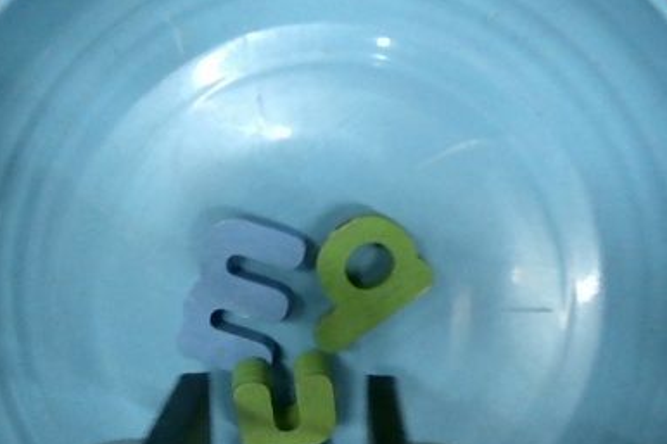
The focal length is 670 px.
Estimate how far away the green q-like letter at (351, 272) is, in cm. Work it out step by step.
Actual size ≈ 2.3 cm
Edges: (328, 238), (383, 319)
Size in the image = √((383 - 328)² + (319 - 238)²) = 98 px
Depth = focal length × actual size / size in the image = 670 × 2.3 / 98 = 15.7 cm
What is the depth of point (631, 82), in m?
0.149
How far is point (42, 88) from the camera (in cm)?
15.7
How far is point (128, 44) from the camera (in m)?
0.159
